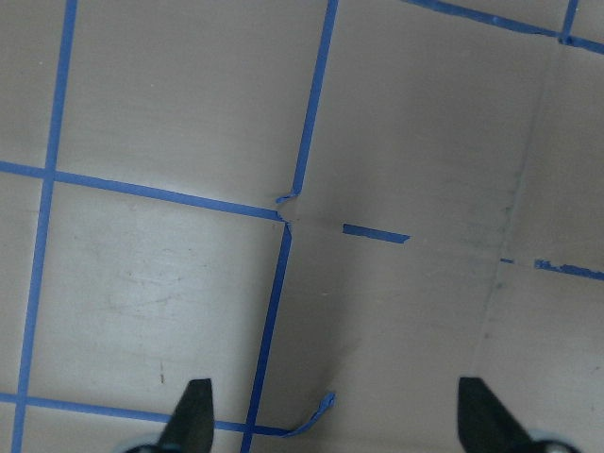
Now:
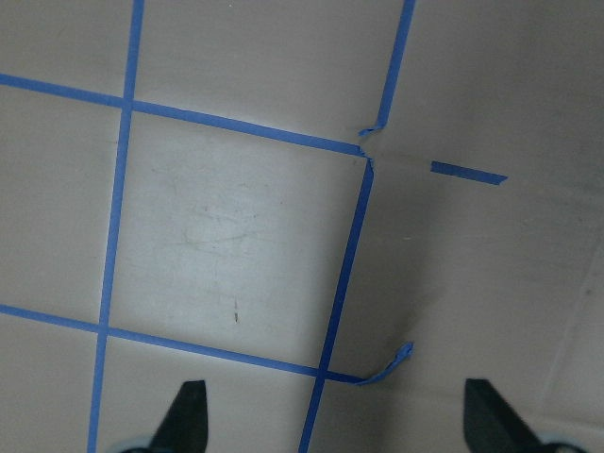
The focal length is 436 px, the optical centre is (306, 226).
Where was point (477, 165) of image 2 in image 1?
[383, 227]
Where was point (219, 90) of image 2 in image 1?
[142, 161]
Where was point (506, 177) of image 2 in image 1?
[409, 237]
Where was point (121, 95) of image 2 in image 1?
[42, 166]
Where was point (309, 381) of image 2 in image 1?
[237, 437]
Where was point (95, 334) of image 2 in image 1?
[13, 405]
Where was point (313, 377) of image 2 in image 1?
[241, 433]
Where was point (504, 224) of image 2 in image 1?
[410, 278]
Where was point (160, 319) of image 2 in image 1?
[83, 385]
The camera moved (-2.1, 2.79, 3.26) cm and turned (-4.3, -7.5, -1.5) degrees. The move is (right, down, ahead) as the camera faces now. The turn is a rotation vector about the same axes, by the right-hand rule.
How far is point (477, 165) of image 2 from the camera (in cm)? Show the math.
Match in image 1: (383, 227)
Lens distortion: small
With the camera's turn undone = (383, 227) rotated by (4.3, 7.5, 1.5) degrees = (444, 197)
Parallax in x = 444 - 477 = -33 px
Pixels from centre = 444 - 306 = 138 px
Depth = (focal length × move right - pixels from centre × move ahead) / parallax = (436 × (-2.1) - 138 × 3.26) / (-33) = (-915.6 - 449.88) / (-33) = -1365.48 / (-33) = 41.4 cm
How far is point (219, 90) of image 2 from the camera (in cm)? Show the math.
Match in image 1: (142, 161)
Lens distortion: small
With the camera's turn undone = (142, 161) rotated by (4.3, 7.5, 1.5) degrees = (205, 127)
Parallax in y = 127 - 90 = 37 px
Pixels from centre = 127 - 226 = -99 px
Depth = (focal length × move down - pixels from centre × move ahead) / parallax = (436 × 2.79 - (-99) × 3.26) / 37 = (1216.44 - (-322.74)) / 37 = 1539.18 / 37 = 41.6 cm
